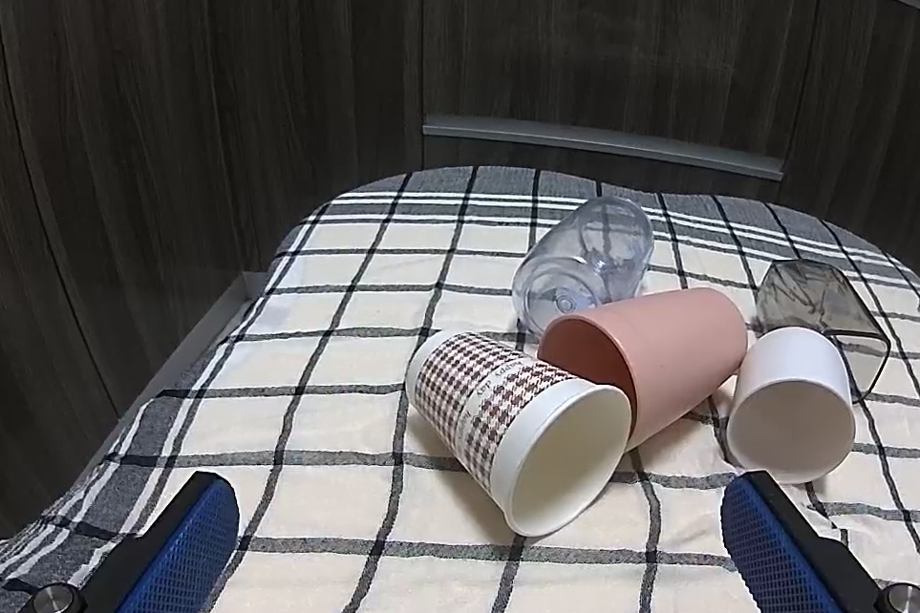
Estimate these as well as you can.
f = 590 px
To push the houndstooth paper cup seen at [542, 435] away from the white cup seen at [791, 427], which side of the houndstooth paper cup seen at [542, 435] does my hand go on, right or left, from the camera's view?
A. left B. right
=> B.
One statement says the pink cup seen at [669, 348] is right of the image centre; another says it is left. Which should be accepted, the first or the second?
A. the first B. the second
=> A.
Suppose two copies of the white cup seen at [791, 427] slid sideways at the same speed in opposite directions. Which way, right or left, is the one that exits the photo last going?
A. right B. left
=> B.
Which side of centre, right or left, is the only one the pink cup seen at [669, 348] is present in?
A. left B. right
=> B.
